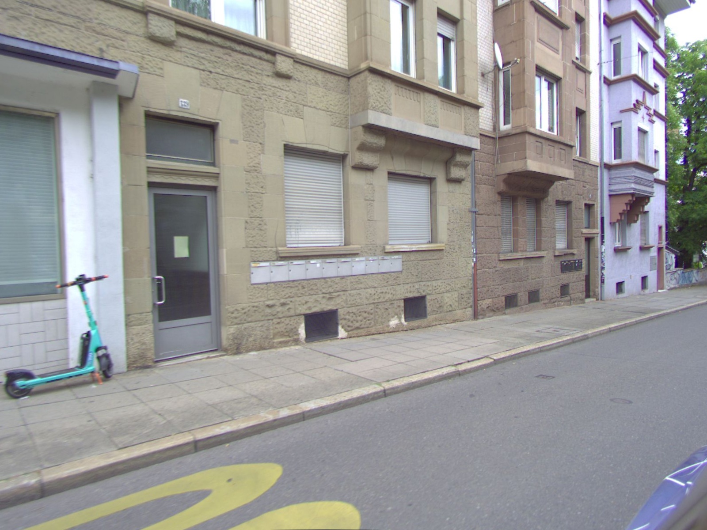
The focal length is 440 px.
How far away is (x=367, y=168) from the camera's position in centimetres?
866

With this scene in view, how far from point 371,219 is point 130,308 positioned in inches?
188

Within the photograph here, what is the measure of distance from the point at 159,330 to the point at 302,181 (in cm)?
342

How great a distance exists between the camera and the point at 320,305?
310 inches

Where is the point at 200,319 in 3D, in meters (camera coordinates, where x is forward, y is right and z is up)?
(6.50, -2.31, -0.78)

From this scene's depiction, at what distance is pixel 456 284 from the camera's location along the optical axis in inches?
426

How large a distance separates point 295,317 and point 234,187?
234 centimetres

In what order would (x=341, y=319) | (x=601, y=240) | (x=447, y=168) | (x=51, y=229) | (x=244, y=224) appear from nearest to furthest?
(x=51, y=229) < (x=244, y=224) < (x=341, y=319) < (x=447, y=168) < (x=601, y=240)

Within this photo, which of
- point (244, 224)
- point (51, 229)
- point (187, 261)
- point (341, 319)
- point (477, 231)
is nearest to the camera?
point (51, 229)

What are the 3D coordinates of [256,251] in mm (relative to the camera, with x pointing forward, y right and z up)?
(6921, -1565, 205)

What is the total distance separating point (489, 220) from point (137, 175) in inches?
352

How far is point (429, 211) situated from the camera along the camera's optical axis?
1039 centimetres

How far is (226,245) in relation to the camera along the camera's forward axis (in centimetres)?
658

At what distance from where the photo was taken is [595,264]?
17485mm

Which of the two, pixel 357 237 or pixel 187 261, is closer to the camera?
pixel 187 261

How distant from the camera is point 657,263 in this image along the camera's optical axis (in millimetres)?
22892

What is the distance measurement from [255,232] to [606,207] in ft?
51.3

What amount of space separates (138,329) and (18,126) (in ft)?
8.97

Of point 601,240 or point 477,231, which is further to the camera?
point 601,240

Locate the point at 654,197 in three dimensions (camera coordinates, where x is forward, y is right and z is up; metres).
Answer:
(22.44, 14.71, 3.19)

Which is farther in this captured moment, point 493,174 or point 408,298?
point 493,174

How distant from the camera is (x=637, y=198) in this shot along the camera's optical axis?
64.9 ft

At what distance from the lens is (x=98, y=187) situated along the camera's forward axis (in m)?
5.22
